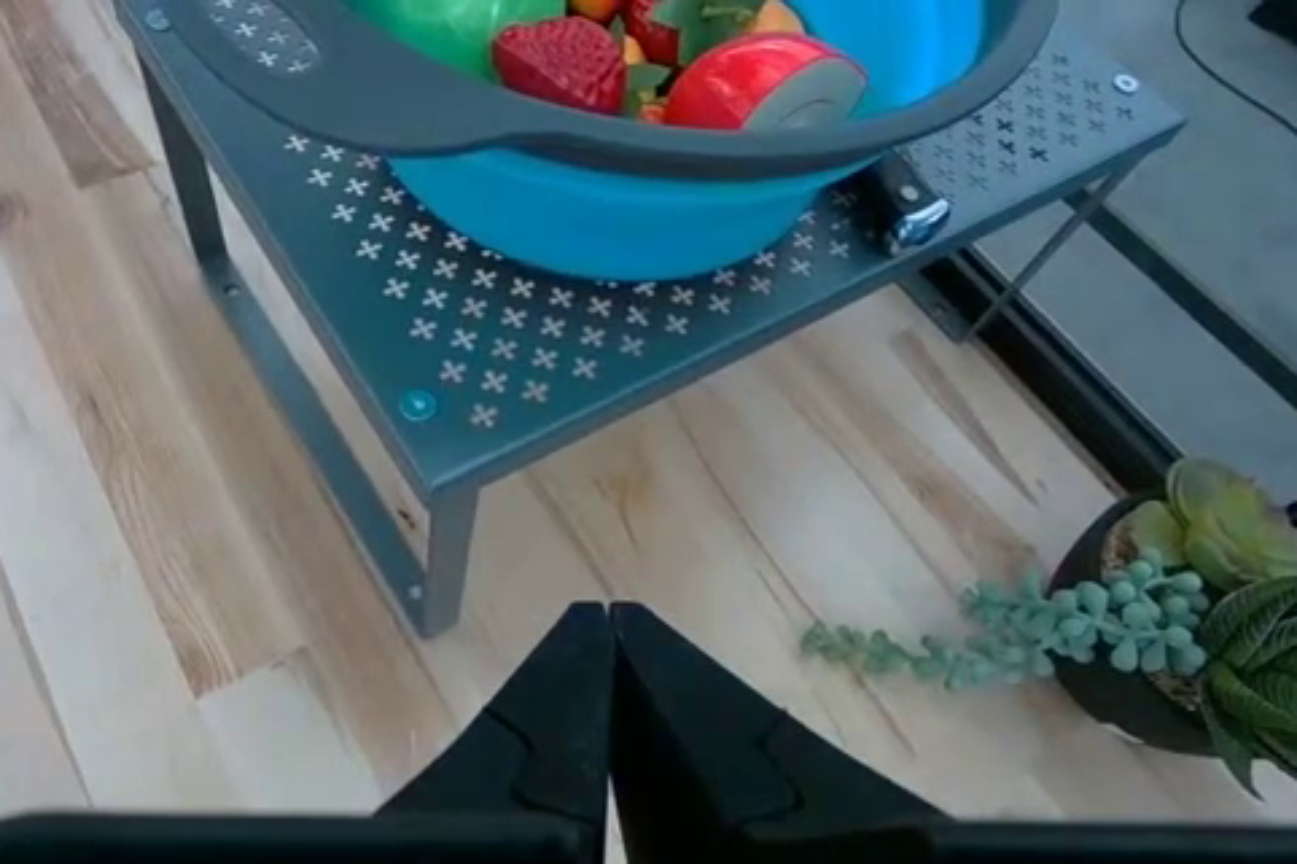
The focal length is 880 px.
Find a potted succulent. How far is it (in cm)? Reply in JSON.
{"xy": [1190, 628], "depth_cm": 29.3}
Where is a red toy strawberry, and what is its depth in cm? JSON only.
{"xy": [558, 55], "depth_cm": 22.3}
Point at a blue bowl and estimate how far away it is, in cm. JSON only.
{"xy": [587, 224], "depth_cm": 21.1}
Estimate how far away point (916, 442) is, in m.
0.410
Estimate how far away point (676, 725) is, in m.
0.072
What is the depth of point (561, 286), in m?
0.253
